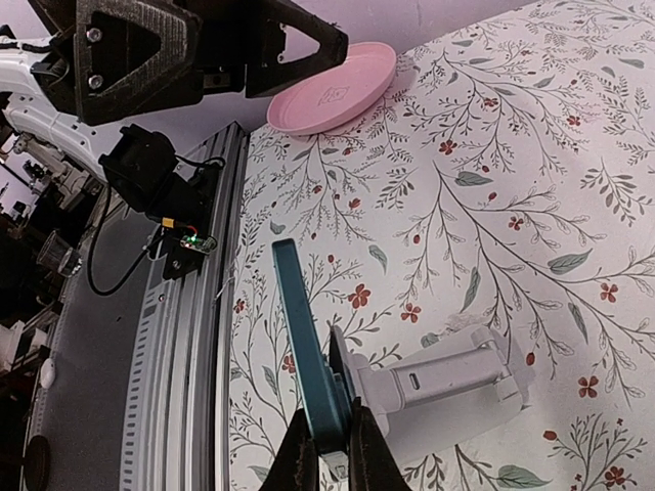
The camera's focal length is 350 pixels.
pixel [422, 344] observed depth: 0.224 m
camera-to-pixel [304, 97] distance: 0.492 m
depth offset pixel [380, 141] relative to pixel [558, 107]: 0.096 m
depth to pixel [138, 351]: 0.377 m
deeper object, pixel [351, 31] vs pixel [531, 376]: Pixel [351, 31]
